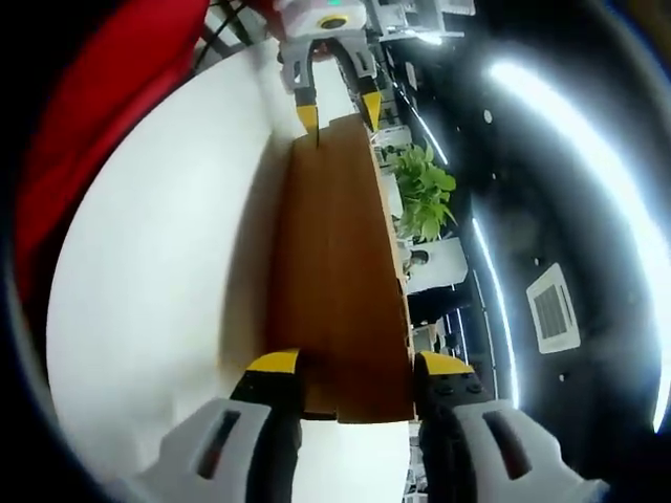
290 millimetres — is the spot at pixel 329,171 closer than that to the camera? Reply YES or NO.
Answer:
YES
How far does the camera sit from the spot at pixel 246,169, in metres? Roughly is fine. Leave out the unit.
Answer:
0.16
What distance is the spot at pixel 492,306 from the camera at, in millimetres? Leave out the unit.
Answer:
3822
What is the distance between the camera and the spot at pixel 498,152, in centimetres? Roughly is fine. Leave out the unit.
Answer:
242
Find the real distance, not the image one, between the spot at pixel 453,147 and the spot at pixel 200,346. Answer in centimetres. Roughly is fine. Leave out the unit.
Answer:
500
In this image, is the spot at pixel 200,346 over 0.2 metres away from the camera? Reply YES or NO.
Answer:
NO
